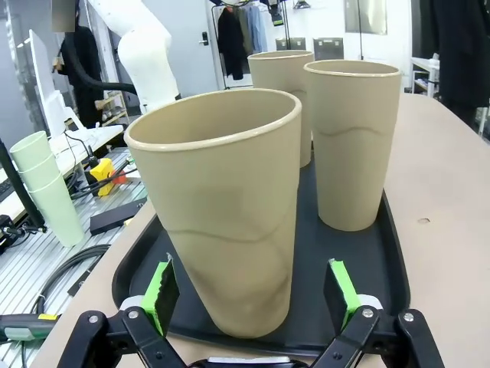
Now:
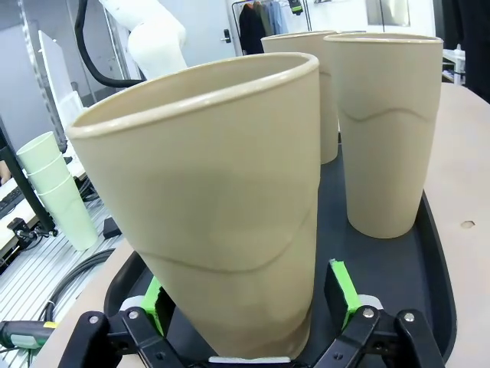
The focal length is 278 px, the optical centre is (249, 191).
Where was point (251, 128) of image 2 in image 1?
[265, 151]
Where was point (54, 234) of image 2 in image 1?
[43, 231]
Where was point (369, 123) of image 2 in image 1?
[337, 138]
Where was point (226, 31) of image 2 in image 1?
[204, 33]
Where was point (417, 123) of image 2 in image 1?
[376, 138]
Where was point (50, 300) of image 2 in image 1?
[41, 294]
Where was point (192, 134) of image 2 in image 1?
[235, 154]
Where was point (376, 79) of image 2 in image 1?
[344, 104]
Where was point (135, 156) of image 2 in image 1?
[197, 164]
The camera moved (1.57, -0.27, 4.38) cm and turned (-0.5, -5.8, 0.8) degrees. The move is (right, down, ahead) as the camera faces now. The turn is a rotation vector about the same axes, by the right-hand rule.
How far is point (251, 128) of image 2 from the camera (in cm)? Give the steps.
In image 1: (265, 151)
Lens distortion: small
Corrected for the turn = (265, 151) rotated by (0.5, 5.8, -0.8) degrees = (293, 148)
Disparity in x = 293 - 251 = 42 px
Pixels from centre = 293 - 249 = 44 px
Depth = (focal length * move right - pixels from centre * move ahead) / disparity = (278 * 1.57 - 44 * 4.38) / 42 = (436.46 - 192.72) / 42 = 243.74 / 42 = 5.8 cm
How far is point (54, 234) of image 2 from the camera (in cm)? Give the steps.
In image 1: (43, 231)
Lens distortion: too large to triangulate
Estimated depth ~ 45.9 cm
